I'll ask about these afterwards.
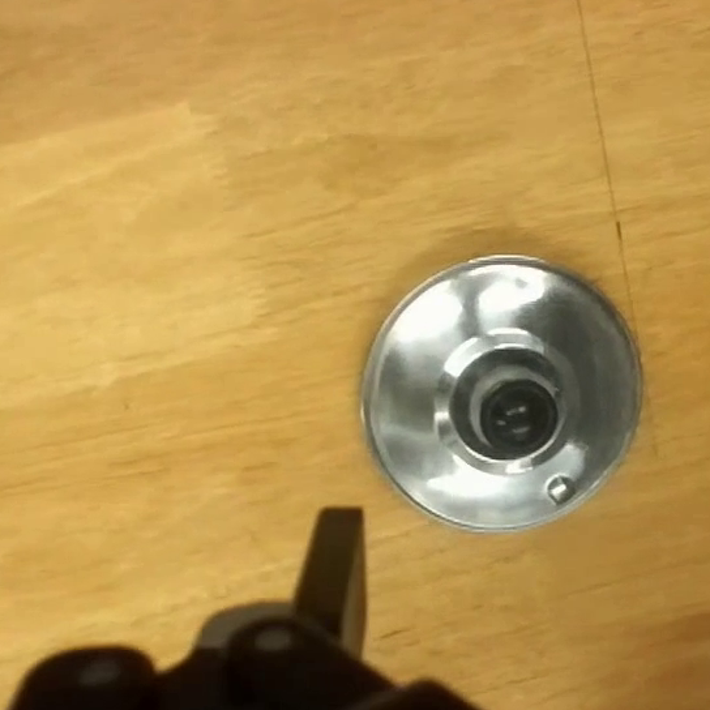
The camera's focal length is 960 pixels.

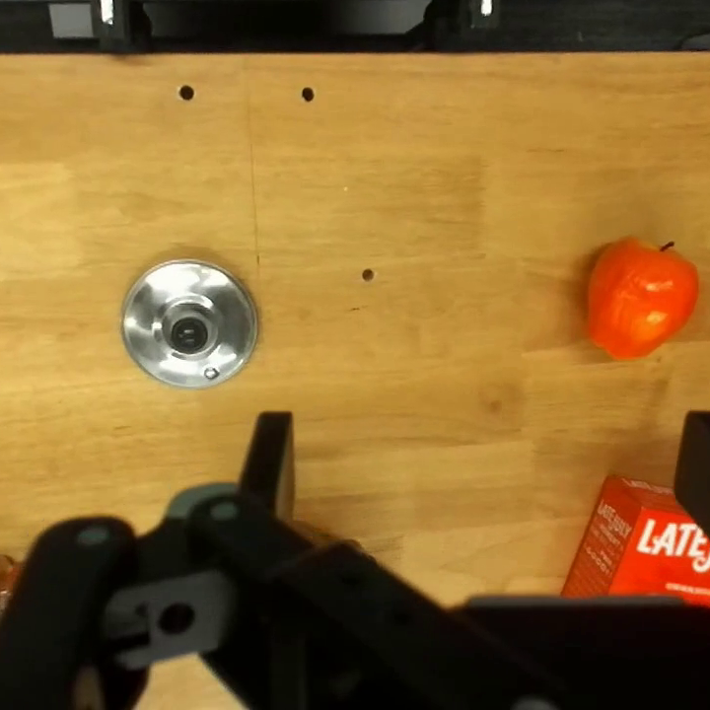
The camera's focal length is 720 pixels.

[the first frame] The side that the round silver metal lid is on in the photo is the right.
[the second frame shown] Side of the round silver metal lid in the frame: left.
